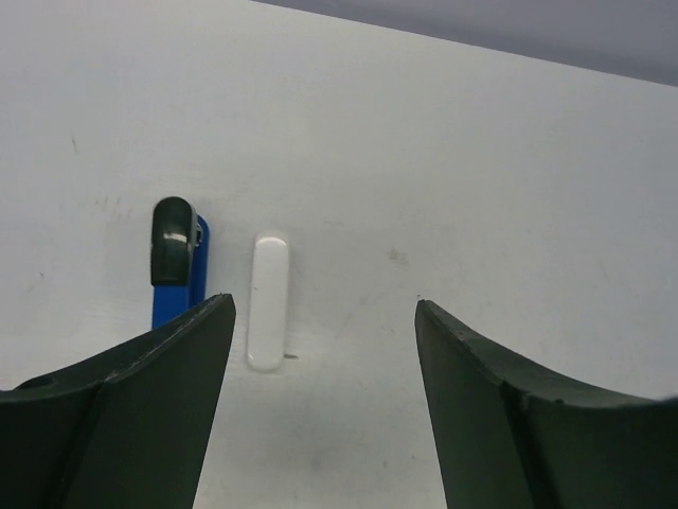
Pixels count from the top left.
Input: Tell me how far into the scene the worktop at column 477, row 159 sits, measured from the camera.
Output: 42.6 centimetres.
Input: Work out how far the spot at pixel column 618, row 305 is from the camera's viewpoint.
Output: 40.9 centimetres.
Input: Of the spot at pixel column 646, row 42 and the stapler at column 175, row 270, which one is farther from the camera?
Output: The spot at pixel column 646, row 42.
Input: the depth at the spot at pixel column 376, row 37?
Output: 44.4 centimetres.
Input: What's the depth to the spot at pixel column 116, row 306?
Output: 32.3 centimetres.
Input: In the actual world, the stapler at column 175, row 270 is how far from the worktop at column 477, row 159?
Output: 31.1 centimetres.
Input: 20 centimetres: is the spot at pixel column 252, row 238 farther than that from the camera? Write 1 for yes and 0 for no.
Output: 1
Input: Which is farther away in this picture, the spot at pixel column 179, row 410 or the spot at pixel column 230, row 88?
Output: The spot at pixel column 230, row 88.
